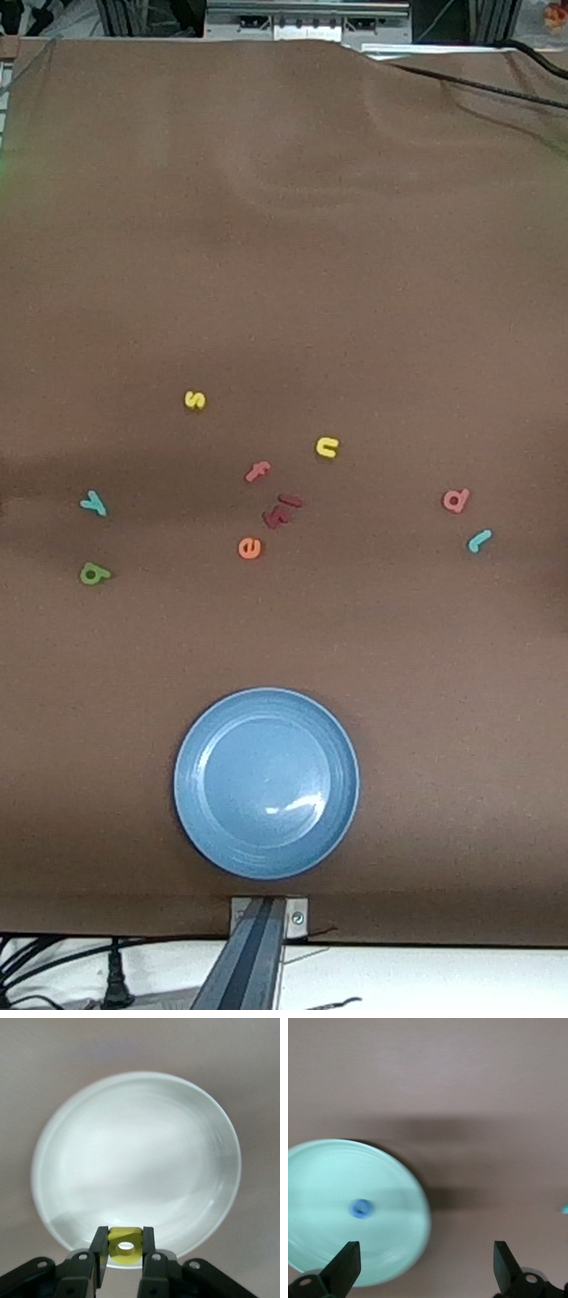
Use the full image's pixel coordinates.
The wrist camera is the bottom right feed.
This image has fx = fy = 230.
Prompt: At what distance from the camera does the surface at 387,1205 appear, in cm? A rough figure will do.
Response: ~29 cm

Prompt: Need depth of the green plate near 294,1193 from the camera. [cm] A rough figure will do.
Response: ~29 cm

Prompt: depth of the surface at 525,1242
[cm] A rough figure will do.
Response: ~31 cm

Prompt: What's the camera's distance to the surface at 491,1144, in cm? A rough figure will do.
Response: ~27 cm

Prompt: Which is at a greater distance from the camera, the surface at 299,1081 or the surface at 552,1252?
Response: the surface at 552,1252

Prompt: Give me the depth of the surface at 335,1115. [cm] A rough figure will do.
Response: ~27 cm

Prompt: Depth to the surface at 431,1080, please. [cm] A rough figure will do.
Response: ~25 cm

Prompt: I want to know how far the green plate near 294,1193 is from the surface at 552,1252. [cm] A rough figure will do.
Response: ~36 cm

